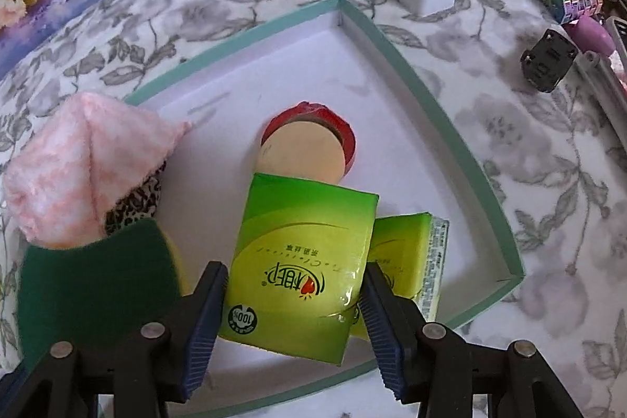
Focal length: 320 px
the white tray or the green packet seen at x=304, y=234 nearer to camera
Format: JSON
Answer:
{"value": "green packet"}
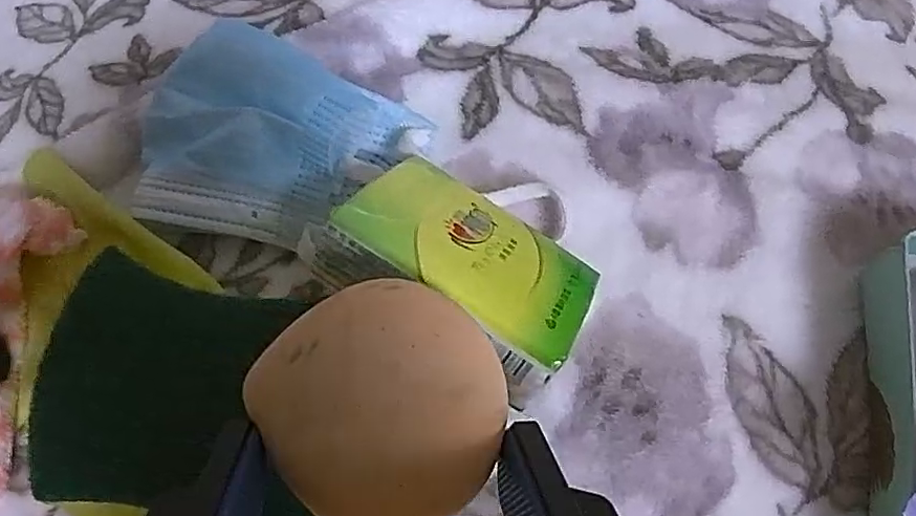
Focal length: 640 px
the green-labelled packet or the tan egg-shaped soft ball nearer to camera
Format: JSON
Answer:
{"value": "tan egg-shaped soft ball"}
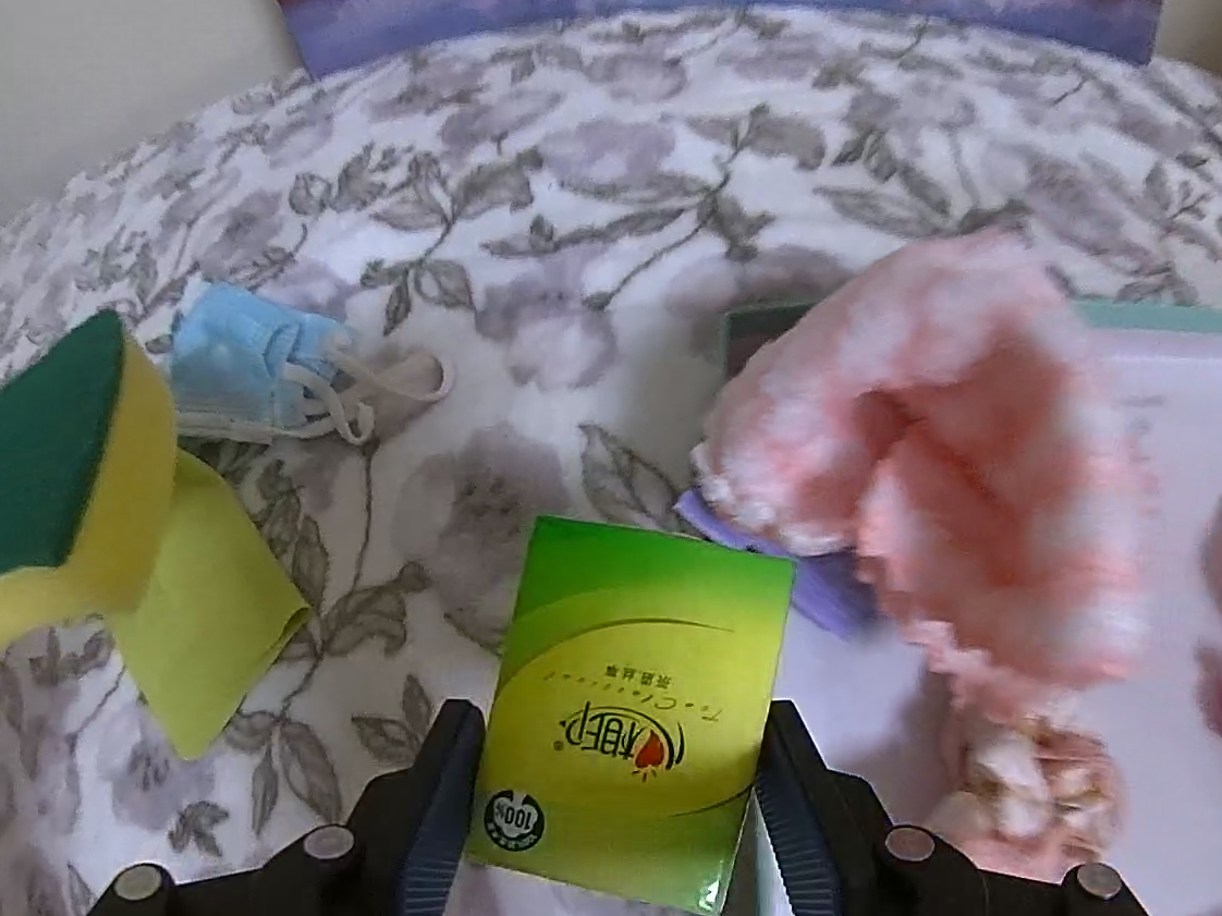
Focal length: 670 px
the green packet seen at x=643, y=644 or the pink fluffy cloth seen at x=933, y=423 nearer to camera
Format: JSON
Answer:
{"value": "green packet"}
